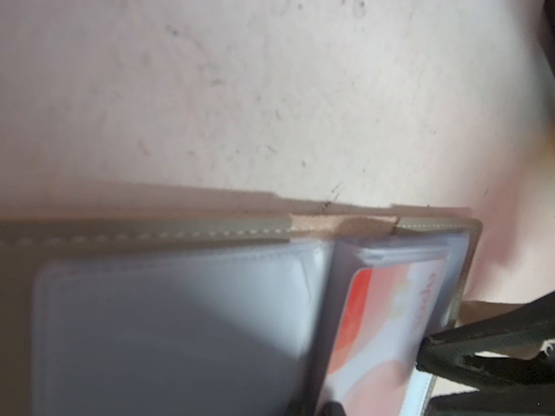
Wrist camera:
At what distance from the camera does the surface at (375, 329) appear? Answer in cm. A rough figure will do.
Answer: 10 centimetres
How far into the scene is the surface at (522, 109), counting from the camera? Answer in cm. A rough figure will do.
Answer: 14 centimetres
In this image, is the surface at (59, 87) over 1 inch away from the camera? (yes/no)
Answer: yes
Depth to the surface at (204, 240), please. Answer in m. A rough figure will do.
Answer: 0.07 metres
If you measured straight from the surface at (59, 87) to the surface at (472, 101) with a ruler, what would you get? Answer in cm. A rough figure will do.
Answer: 12 centimetres
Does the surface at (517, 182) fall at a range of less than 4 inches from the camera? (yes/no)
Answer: no
